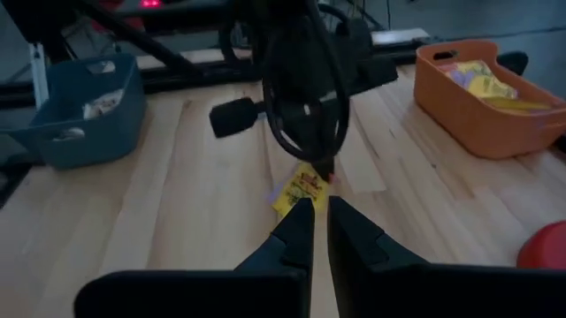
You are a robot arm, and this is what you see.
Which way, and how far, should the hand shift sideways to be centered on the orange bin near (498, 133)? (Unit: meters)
right: 0.242 meters
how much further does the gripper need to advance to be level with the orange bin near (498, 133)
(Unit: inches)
approx. 9.1 inches
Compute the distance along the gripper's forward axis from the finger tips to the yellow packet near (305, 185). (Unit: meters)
approx. 0.202 meters
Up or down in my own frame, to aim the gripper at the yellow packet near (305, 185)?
down
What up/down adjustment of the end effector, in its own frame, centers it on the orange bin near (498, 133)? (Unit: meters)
down: 0.033 meters
